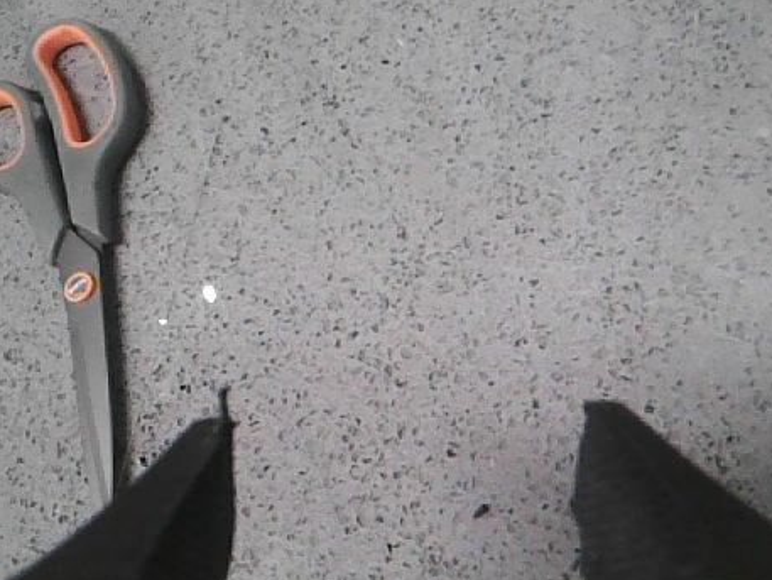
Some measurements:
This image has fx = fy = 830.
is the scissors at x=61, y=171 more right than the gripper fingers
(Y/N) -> N
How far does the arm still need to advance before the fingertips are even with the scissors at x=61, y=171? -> 7.8 in
